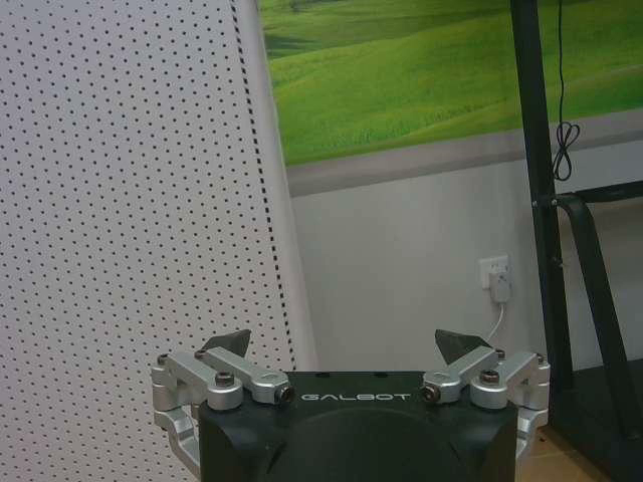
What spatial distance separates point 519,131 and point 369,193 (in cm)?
44.8

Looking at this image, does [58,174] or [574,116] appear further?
[574,116]

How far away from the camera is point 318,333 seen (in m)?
1.11

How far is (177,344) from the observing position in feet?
1.89

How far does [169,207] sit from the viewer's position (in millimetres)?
559

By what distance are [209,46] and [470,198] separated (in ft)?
2.65

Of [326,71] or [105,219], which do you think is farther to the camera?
[326,71]

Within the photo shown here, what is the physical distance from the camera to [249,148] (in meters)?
0.56

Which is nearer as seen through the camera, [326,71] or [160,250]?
[160,250]

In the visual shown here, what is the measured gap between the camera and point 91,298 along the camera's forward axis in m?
0.57

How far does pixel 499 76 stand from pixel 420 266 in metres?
0.56

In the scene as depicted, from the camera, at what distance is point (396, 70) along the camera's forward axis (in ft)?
3.47

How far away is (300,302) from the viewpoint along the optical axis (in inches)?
23.41

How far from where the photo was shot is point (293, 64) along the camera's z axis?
1.05 meters

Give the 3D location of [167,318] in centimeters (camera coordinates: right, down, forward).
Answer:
(-22.5, 10.4, 57.4)

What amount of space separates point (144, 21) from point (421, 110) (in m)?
0.74

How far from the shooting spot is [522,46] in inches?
36.50

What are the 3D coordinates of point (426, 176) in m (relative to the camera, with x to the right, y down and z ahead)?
(0.286, -0.195, 1.087)

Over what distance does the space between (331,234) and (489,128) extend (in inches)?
20.62

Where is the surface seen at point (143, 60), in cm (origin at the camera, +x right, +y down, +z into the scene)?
(-24.6, -25.6, 53.9)

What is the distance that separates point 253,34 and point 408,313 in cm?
82.7
